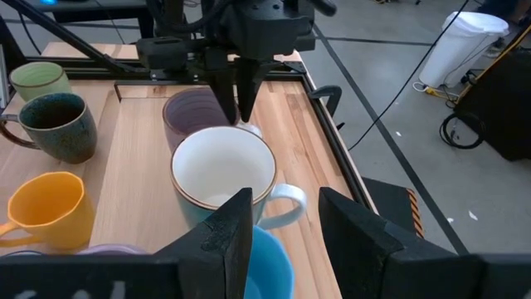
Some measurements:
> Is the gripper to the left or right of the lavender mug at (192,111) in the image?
right
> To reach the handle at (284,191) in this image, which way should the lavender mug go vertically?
down
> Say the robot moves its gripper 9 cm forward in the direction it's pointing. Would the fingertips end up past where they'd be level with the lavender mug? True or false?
false
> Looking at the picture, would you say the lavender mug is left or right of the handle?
left
